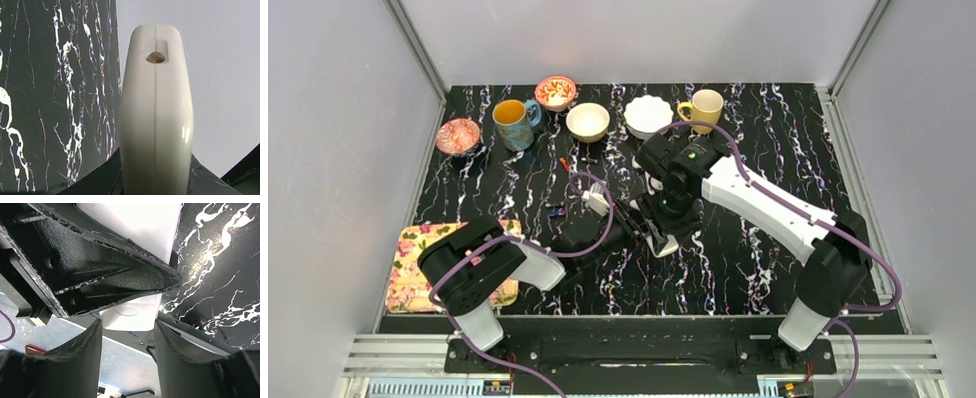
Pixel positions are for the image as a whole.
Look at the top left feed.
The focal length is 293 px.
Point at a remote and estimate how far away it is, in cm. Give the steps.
Location: (156, 143)
Edges: (120, 154), (191, 154)
Apparent size = 191 − 120 = 71 px
Actual size ≈ 1.7 cm
Distance from the camera = focal length × actual size / apparent size = 293 × 1.7 / 71 = 7.0 cm
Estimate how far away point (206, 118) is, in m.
0.699
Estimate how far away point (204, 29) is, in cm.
65.1
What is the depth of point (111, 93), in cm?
56.8
